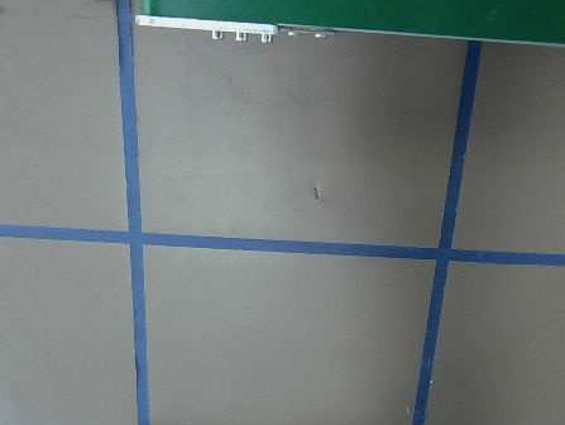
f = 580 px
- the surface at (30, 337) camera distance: 49.1 cm.
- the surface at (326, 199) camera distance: 44.2 cm.
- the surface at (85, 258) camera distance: 46.6 cm.
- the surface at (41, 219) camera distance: 45.8 cm.
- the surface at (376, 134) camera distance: 42.5 cm.
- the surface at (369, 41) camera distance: 40.6 cm.
